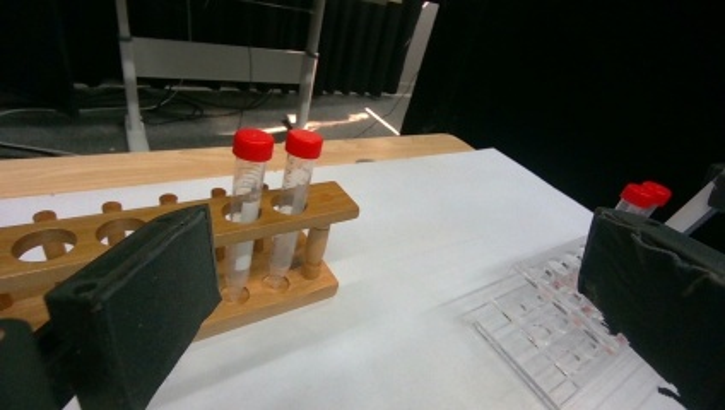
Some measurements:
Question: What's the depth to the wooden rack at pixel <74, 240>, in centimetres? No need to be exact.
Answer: Looks like 18 centimetres.

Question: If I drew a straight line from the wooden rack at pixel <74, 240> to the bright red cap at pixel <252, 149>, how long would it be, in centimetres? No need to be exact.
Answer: About 9 centimetres apart.

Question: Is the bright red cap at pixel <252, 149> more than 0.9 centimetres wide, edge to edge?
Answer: Yes

